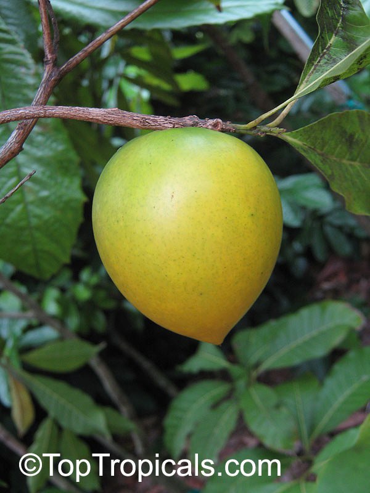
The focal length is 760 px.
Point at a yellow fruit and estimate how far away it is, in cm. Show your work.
Pixel: (189, 227)
Endpoints: (164, 131), (216, 342)
Span in the image = √((216 - 164)² + (342 - 131)²) = 217 px
Actual span ≈ 9.6 cm
Depth = focal length × actual span / span in the image = 760 × 9.6 / 217 = 33.6 cm
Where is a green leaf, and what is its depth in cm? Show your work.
Pixel: (296, 336)
Endpoints: (237, 355), (361, 315)
Span in the image = √((361 - 237)² + (355 - 315)²) = 130 px
Actual span ≈ 11.2 cm
Depth = focal length × actual span / span in the image = 760 × 11.2 / 130 = 65.5 cm
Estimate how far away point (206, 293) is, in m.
0.339
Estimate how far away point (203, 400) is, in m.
0.657
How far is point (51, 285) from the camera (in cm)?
71.4
